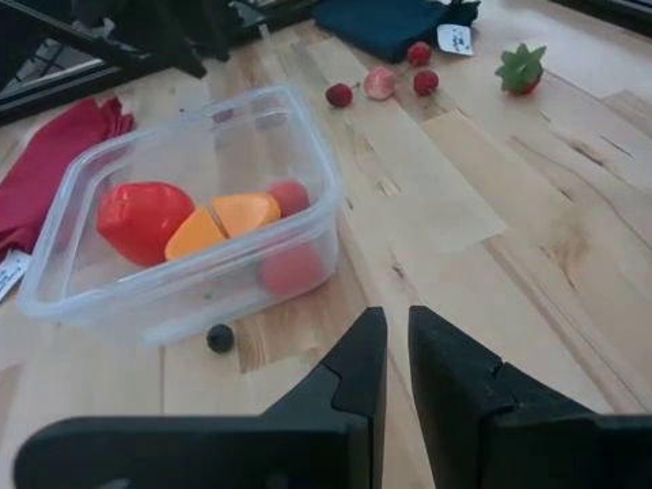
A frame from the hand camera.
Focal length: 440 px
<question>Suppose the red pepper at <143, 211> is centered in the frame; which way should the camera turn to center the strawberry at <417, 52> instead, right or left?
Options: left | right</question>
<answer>right</answer>
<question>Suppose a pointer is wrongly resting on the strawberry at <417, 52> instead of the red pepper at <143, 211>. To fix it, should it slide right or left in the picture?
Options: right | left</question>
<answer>left</answer>
